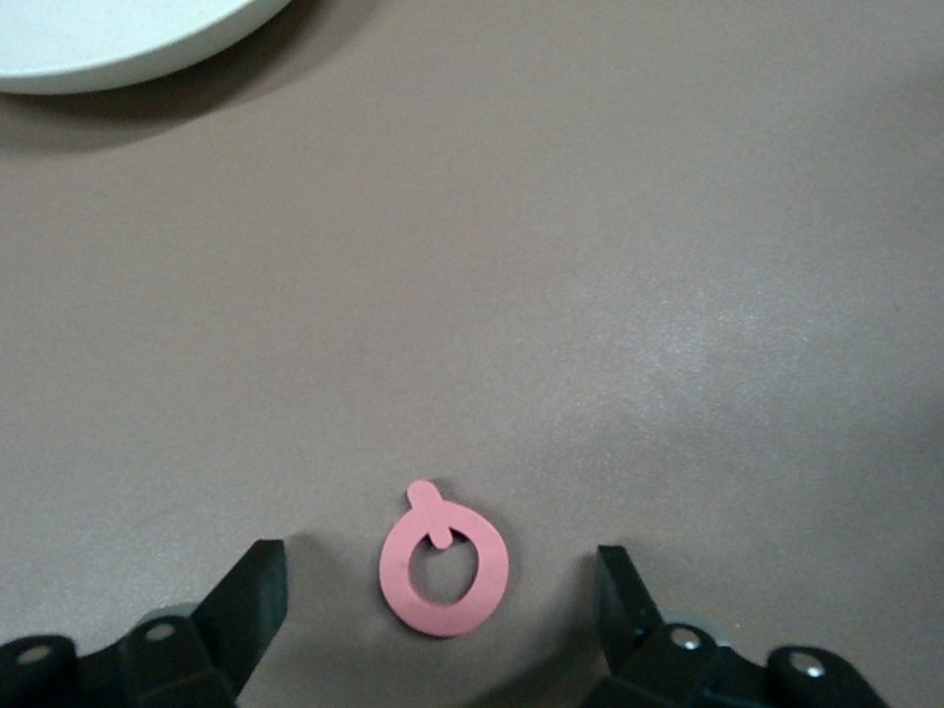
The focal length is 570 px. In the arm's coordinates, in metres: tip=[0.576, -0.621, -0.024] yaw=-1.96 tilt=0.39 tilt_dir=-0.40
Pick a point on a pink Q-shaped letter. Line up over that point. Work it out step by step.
Pink Q-shaped letter: at (434, 516)
Where the gripper would land: (440, 576)
Error right in the image ≈ -0.001 m
Error up in the image ≈ 0.016 m
Image right, in the arm's axes = (cos(yaw), sin(yaw)) = (cos(-1.96), sin(-1.96)) = (-0.379, -0.925)
Image up, in the arm's axes = (-sin(yaw), cos(yaw)) = (0.925, -0.379)
Move = error right × image right + error up × image up = -0.001 × (-0.379, -0.925) + 0.016 × (0.925, -0.379) = (0.015, -0.005) m
Goal = tip + move = (0.576, -0.621) + (0.015, -0.005) = (0.591, -0.626) m
Length of the move = √(0.015² + (-0.005)²) = 0.016 m
Lined up before moving (within 0.02 m)? 0.016 < 0.02, so yes
